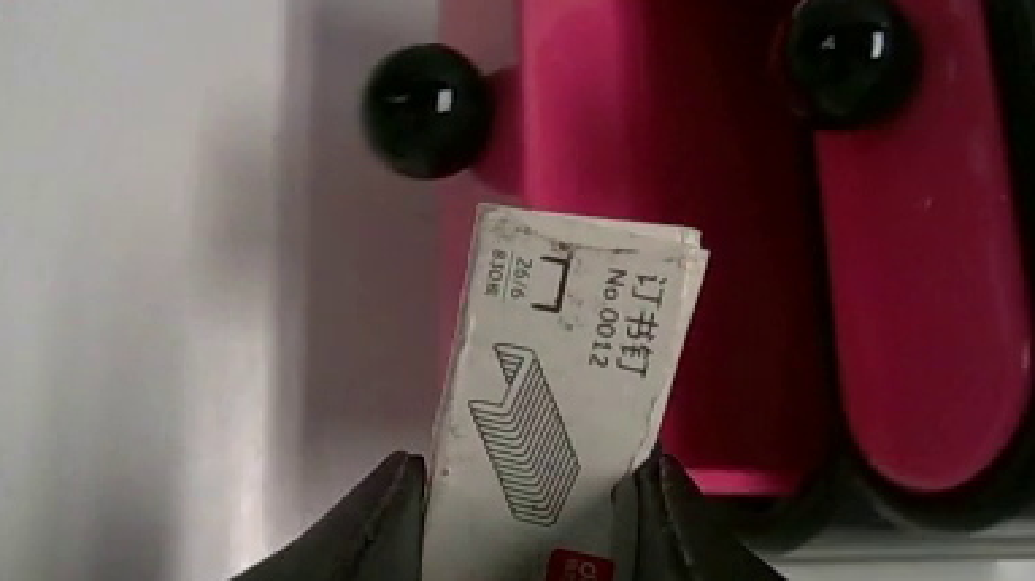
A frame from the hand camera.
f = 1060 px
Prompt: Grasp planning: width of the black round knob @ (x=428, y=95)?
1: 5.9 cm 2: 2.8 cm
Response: 2

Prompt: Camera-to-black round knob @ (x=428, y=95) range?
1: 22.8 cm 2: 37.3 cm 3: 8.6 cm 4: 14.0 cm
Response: 1

